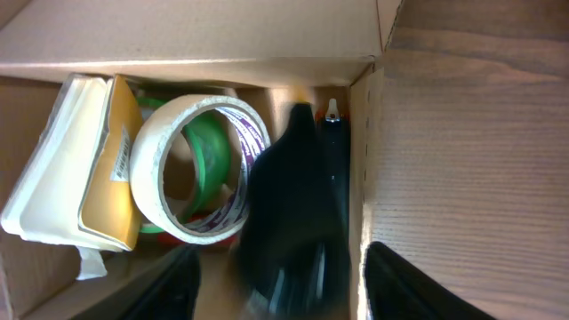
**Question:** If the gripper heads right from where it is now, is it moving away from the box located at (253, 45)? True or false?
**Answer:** true

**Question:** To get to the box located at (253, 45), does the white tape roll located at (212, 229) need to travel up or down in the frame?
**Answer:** up

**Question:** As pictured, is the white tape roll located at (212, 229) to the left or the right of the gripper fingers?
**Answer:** left

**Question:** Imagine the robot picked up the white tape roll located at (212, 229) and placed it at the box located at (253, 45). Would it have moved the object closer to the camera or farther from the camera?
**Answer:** closer

